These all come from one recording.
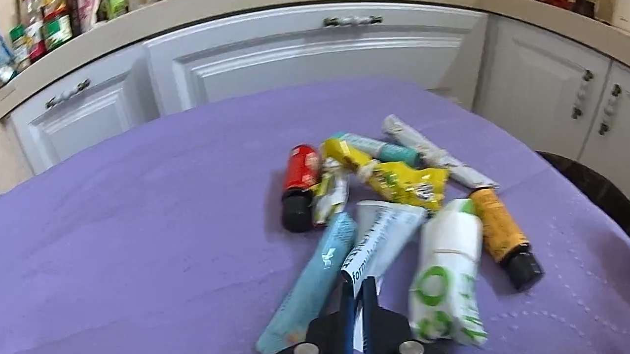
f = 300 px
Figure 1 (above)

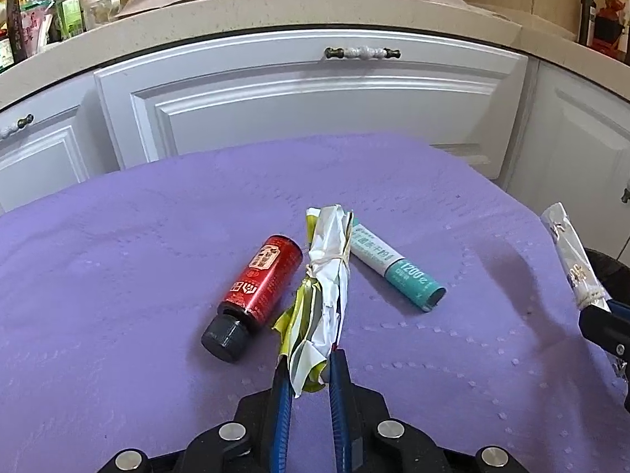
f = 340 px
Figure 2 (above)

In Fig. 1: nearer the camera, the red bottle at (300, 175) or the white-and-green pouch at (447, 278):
The white-and-green pouch
